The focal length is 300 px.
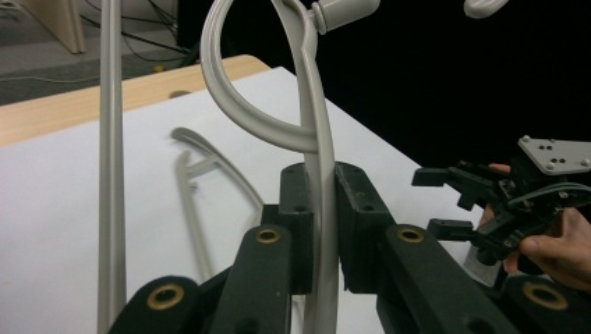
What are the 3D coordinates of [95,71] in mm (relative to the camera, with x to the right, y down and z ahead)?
(-971, -463, 1463)

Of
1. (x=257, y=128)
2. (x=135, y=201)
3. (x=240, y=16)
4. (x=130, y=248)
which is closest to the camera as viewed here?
(x=257, y=128)

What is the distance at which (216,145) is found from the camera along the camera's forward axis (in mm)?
449

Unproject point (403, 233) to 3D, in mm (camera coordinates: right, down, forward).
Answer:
(26, 16, 72)

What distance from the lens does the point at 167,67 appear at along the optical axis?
5.280 ft

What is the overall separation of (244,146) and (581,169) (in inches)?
15.45

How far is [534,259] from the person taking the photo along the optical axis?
0.292m

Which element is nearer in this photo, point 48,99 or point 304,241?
point 304,241

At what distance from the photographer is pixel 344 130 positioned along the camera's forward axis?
58.3 cm

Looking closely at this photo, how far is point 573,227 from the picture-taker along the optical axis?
0.291m

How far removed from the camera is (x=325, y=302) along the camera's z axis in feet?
0.316

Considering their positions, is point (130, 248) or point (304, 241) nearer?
point (304, 241)

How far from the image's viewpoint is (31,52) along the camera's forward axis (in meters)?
1.412

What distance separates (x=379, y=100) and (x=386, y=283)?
972mm

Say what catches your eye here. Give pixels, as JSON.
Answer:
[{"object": "grey bar", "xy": [321, 209]}]

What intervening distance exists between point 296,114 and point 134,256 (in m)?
0.368

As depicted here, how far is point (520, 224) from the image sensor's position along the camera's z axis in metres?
0.295

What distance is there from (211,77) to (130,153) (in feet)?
1.036
